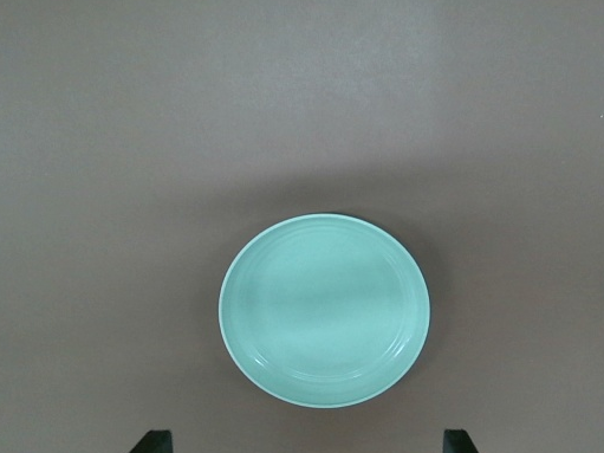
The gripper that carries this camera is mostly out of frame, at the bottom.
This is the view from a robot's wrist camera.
How far away along the pointing direction is the round mint-green plate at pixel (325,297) from the gripper fingertips, in m? No need to be exact.
=> 0.28 m.
